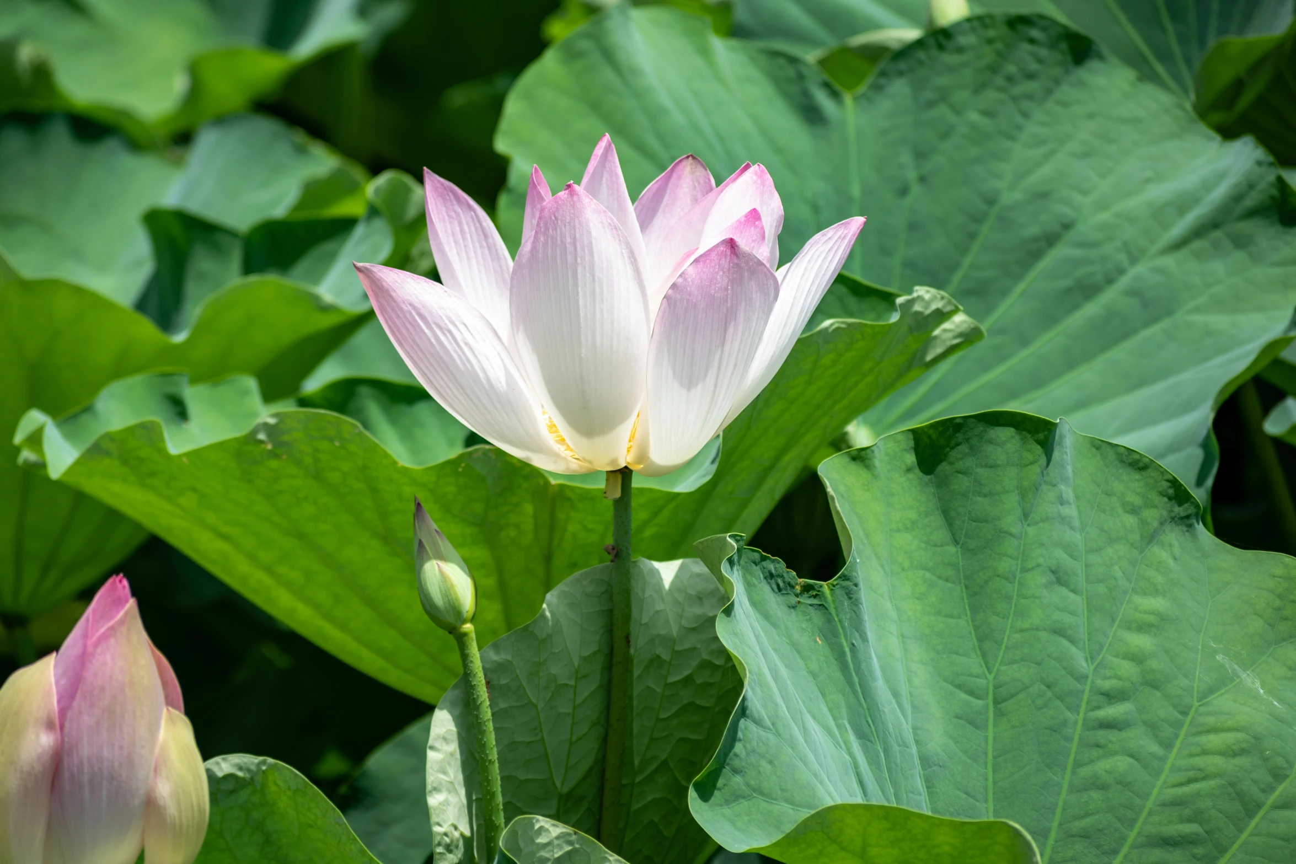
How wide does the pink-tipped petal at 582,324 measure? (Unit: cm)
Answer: 5.4 cm
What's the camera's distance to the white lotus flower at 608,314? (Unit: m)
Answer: 0.707 m
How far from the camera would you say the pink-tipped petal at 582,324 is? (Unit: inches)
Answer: 27.8 in
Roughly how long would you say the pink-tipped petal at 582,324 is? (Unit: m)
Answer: 0.116 m
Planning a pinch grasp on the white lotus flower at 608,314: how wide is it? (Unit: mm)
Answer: 184 mm
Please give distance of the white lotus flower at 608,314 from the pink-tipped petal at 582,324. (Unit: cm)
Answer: 1.1 cm
